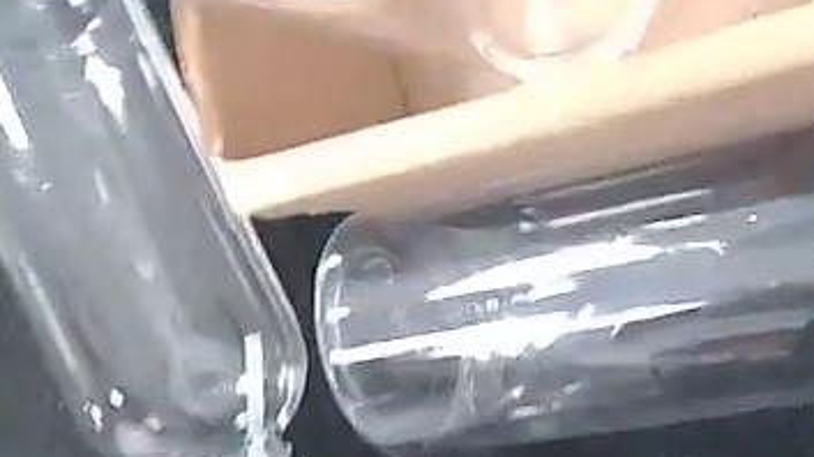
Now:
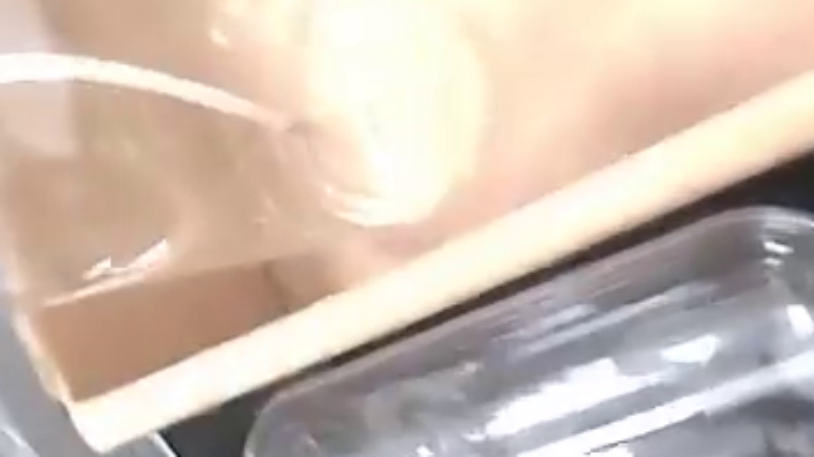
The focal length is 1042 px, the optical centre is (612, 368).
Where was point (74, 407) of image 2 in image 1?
[218, 161]
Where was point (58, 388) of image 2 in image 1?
[203, 131]
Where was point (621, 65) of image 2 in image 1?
out of view
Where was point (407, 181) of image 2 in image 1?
[559, 34]
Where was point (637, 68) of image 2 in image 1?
out of view
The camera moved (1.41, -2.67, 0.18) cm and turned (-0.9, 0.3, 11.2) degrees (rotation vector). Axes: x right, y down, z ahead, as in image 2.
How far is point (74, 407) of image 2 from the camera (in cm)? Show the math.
Same point in image 1: (218, 161)
Lens distortion: small
Corrected for the turn = (218, 161) rotated by (0.9, -0.3, -11.2) degrees = (176, 225)
Parallax in y = 225 - 407 = -182 px
Pixels from centre = 225 - 368 = -143 px
Depth = (focal length × move down - pixels from centre × move ahead) / parallax = (1042 × (-2.67) - (-143) × 0.18) / (-182) = (-2782.14 - (-25.74)) / (-182) = -2756.4 / (-182) = 15.1 cm
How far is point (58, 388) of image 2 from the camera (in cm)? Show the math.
Same point in image 1: (203, 131)
Lens distortion: small
Corrected for the turn = (203, 131) rotated by (0.9, -0.3, -11.2) degrees = (155, 198)
Parallax in y = 198 - 388 = -190 px
Pixels from centre = 198 - 368 = -170 px
Depth = (focal length × move down - pixels from centre × move ahead) / parallax = (1042 × (-2.67) - (-170) × 0.18) / (-190) = (-2782.14 - (-30.6)) / (-190) = -2751.54 / (-190) = 14.5 cm
